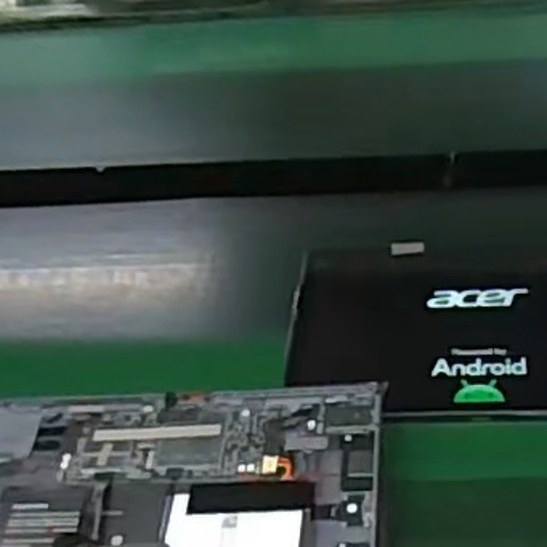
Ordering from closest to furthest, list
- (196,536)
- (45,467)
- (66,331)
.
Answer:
1. (196,536)
2. (45,467)
3. (66,331)

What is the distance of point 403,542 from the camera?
476 mm

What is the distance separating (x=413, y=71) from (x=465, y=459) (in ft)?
3.294

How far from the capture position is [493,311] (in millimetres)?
613

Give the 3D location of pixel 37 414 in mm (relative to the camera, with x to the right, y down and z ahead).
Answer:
(-139, 85, 567)

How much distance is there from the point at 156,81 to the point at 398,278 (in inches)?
33.32

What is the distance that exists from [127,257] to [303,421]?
0.269 meters

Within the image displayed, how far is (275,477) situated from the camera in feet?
1.664

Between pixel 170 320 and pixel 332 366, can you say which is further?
pixel 170 320

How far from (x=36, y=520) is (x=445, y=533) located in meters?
0.224

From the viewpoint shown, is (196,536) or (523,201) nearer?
(196,536)

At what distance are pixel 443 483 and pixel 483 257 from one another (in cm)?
21.0

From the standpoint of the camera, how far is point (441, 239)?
2.242ft

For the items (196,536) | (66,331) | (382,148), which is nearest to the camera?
(196,536)

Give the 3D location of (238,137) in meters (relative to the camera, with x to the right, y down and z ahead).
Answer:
(-0.052, -0.213, 1.478)

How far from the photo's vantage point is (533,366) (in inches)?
22.27

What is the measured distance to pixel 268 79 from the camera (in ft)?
4.681

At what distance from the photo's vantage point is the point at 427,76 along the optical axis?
4.678ft

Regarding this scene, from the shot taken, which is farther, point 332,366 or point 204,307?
point 204,307

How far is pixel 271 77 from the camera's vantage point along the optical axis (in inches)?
56.07

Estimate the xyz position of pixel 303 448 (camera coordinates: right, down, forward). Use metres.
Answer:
(0.017, 0.099, 0.516)

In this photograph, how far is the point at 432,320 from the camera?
0.614m

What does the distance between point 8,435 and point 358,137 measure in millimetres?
1016
